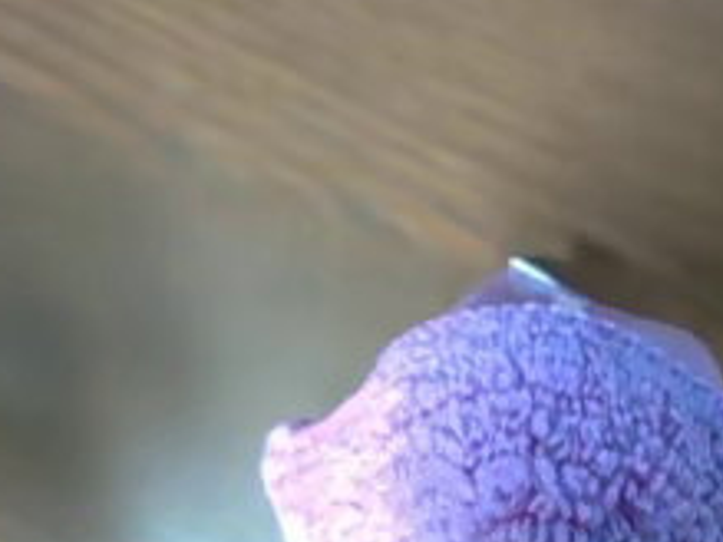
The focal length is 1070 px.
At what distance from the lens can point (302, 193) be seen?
1.546 feet

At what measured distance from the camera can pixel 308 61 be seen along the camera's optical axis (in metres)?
0.481

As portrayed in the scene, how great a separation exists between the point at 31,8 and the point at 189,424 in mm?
196

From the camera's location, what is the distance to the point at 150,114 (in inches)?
19.15

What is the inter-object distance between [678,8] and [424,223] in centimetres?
14.9

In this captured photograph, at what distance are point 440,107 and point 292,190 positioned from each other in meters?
0.073

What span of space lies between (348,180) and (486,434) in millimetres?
364

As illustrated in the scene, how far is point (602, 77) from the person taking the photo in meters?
0.461

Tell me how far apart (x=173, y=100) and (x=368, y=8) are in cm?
9.3

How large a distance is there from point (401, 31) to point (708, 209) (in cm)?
15.6

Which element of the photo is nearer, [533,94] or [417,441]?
[417,441]

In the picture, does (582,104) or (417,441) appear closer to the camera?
(417,441)

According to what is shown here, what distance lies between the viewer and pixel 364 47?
0.478 metres

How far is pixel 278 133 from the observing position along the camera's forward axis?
0.477 metres

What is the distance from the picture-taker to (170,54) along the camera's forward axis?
0.490 m

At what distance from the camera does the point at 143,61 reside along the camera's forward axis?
19.33 inches

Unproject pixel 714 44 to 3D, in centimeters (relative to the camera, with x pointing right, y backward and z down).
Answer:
(15.6, -45.6, -10.1)

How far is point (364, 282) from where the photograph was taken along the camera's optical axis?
46.1 cm

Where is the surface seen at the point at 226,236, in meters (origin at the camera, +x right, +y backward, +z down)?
(-0.054, -0.473, -0.015)

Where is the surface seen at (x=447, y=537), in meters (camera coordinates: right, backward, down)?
(0.009, -0.109, 0.027)
